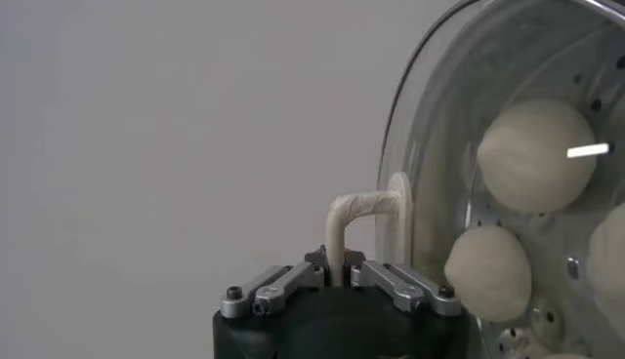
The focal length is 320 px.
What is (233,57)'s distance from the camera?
1.800 feet

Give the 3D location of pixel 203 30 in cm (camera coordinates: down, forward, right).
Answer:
(-26.0, 55.3, -19.2)

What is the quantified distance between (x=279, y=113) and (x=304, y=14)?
19.5cm

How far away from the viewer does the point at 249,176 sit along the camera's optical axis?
0.512 m

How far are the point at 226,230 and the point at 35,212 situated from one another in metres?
0.272

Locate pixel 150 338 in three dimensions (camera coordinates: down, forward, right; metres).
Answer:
(0.221, 0.447, -0.230)

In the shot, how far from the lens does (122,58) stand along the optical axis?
51.8 centimetres

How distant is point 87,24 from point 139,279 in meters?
0.419

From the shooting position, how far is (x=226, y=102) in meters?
0.532

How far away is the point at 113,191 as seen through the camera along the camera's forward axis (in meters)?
0.475

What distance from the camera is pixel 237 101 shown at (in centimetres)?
53.4

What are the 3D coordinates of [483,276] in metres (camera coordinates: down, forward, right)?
(0.078, 0.261, 0.139)

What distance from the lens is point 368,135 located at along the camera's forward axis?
544 millimetres

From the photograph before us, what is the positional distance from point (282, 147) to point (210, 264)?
0.697 ft

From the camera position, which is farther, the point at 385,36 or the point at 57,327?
the point at 385,36

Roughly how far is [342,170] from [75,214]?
1.330ft

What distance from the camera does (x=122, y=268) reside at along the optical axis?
0.459 meters

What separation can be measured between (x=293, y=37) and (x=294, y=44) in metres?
0.013

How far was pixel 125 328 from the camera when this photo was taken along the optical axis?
0.446 metres
